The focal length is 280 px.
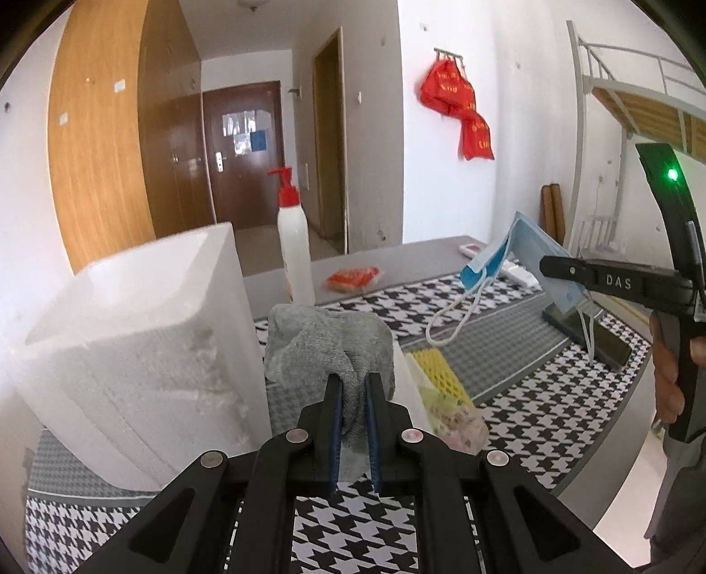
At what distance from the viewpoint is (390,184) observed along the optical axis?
148.5cm

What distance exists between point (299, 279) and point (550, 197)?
2346 mm

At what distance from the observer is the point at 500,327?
34.1 cm

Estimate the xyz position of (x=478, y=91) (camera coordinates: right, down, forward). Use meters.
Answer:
(0.738, -1.188, 1.235)

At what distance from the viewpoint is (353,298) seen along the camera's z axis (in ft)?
1.377

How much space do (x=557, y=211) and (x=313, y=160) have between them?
2.413 m

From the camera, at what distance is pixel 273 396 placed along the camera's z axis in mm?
258

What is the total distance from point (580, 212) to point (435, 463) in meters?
1.606

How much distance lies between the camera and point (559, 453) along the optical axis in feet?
0.553

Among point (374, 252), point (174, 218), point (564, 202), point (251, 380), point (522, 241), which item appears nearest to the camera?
point (251, 380)

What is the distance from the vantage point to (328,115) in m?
2.354

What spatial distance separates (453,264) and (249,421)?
18.92 inches

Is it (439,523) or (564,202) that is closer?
(439,523)

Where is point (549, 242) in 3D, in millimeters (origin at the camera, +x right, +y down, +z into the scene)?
(169, -42, 196)

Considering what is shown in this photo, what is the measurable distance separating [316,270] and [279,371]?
396 millimetres

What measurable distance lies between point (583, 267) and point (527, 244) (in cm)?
6.5

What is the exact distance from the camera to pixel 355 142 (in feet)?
5.776

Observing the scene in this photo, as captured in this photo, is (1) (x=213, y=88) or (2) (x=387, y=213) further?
(1) (x=213, y=88)

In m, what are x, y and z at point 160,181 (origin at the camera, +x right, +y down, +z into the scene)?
(-1.069, -0.617, 1.206)

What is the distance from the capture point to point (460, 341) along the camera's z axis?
0.323m

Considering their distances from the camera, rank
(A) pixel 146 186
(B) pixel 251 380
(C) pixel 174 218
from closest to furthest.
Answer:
(B) pixel 251 380, (A) pixel 146 186, (C) pixel 174 218

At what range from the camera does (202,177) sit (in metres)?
2.761

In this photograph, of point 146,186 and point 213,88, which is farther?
point 213,88
